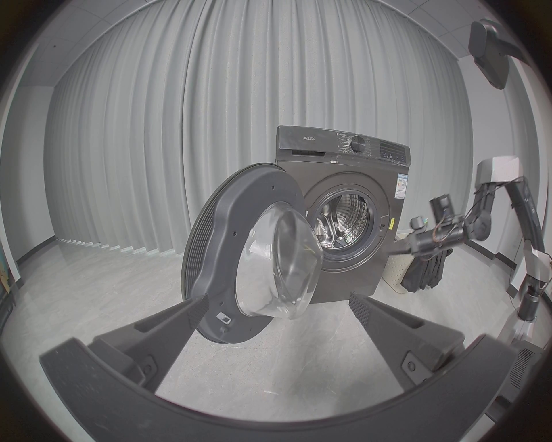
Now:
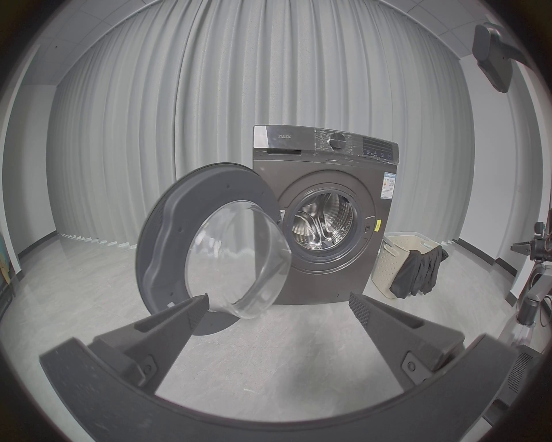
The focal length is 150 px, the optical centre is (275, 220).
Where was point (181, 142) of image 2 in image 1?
[190, 142]
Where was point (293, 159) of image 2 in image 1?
[317, 160]
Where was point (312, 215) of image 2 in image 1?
[326, 215]
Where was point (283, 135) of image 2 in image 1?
[308, 137]
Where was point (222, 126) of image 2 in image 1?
[232, 127]
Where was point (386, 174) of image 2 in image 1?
[400, 176]
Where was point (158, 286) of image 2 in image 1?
[209, 297]
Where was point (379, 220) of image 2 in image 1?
[392, 219]
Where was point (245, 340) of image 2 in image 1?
[268, 341]
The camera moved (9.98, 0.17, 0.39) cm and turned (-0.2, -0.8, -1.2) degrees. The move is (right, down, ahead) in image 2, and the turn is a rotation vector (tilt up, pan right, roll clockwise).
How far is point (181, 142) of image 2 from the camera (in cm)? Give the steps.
In image 1: (190, 142)
Lens distortion: too large to triangulate
Estimated depth ≈ 89.9 cm
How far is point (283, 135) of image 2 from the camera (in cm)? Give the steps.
In image 1: (308, 137)
Lens distortion: too large to triangulate
Estimated depth ≈ 47.4 cm
